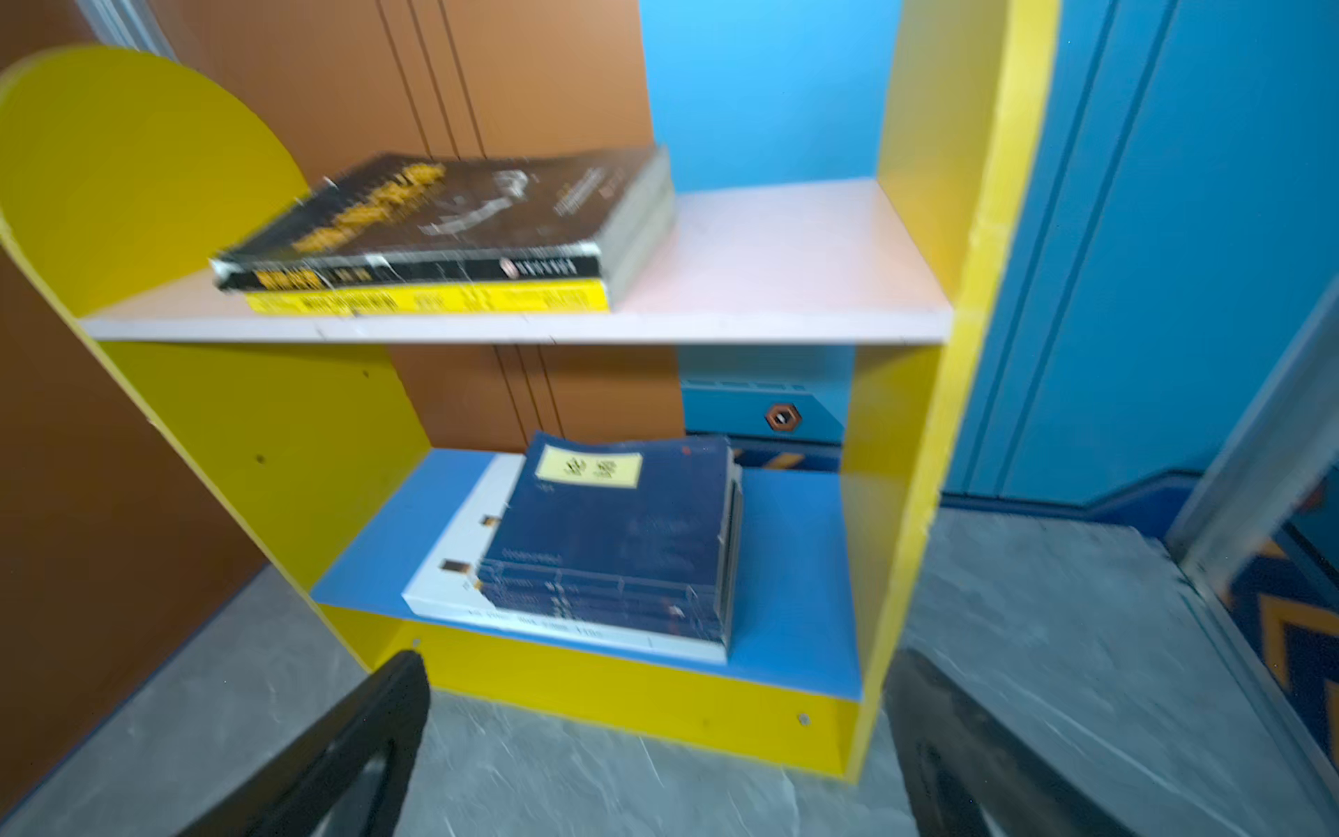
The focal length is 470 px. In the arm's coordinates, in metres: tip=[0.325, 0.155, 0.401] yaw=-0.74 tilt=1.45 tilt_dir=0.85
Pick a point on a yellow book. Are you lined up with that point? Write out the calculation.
Yellow book: pixel (434, 298)
Where the gripper would land if lowered straight down: below the image
Gap right in the image ≈ -0.098 m
Gap up in the image ≈ 0.161 m
Image right, in the arm's axes = (cos(yaw), sin(yaw)) = (cos(-0.74), sin(-0.74)) = (0.738, -0.674)
Image up, in the arm's axes = (-sin(yaw), cos(yaw)) = (0.674, 0.738)
Move = gap right · image right + gap up · image up = -0.098 · (0.738, -0.674) + 0.161 · (0.674, 0.738) = (0.036, 0.185) m
New position = tip + move = (0.325, 0.155) + (0.036, 0.185) = (0.361, 0.340) m
Distance to move = √(0.036² + 0.185²) = 0.188 m
Lined up (within 0.02 m)? 0.188 ≥ 0.02, so no
